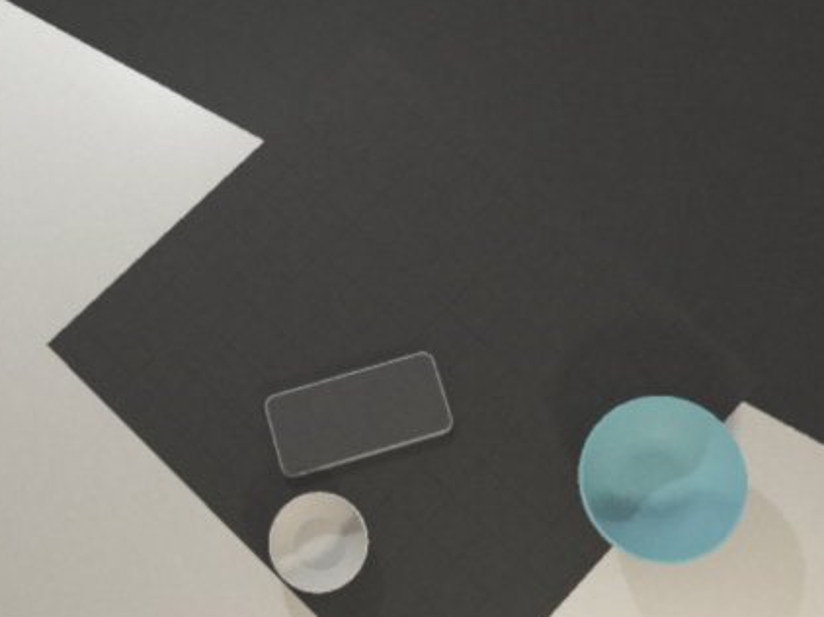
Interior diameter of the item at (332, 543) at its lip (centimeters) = 8
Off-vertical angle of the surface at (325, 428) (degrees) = 90
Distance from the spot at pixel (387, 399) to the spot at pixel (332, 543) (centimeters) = 14
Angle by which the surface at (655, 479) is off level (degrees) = 0
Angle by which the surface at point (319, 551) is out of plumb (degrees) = 90
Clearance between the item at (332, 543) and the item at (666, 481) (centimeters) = 19
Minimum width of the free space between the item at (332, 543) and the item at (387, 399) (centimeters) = 2
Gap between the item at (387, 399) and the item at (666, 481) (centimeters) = 12
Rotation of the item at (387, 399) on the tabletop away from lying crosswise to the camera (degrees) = 17
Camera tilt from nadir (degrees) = 16
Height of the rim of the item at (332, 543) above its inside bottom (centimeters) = 2
